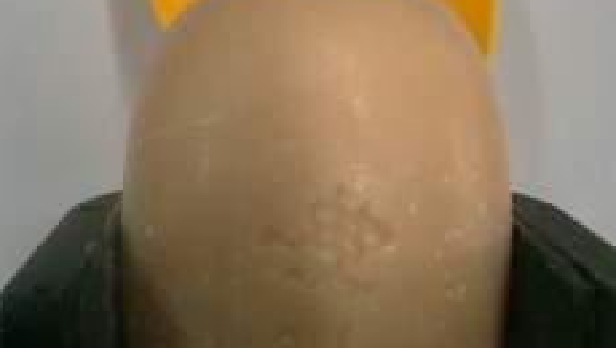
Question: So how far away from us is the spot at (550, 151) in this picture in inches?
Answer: 7.3

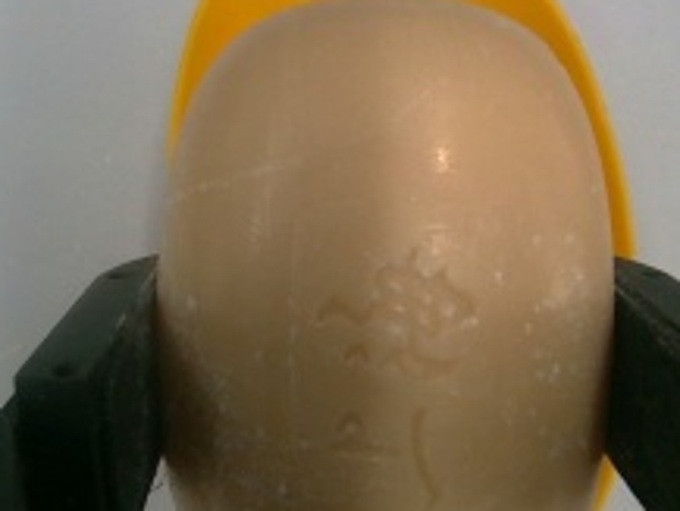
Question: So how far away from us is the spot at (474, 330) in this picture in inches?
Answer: 2.9

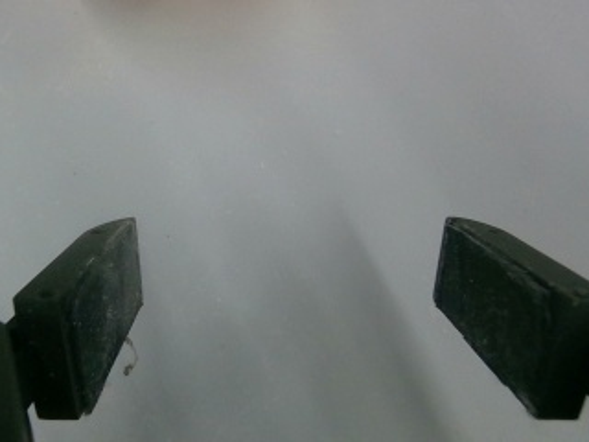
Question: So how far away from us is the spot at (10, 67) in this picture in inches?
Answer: 5.9

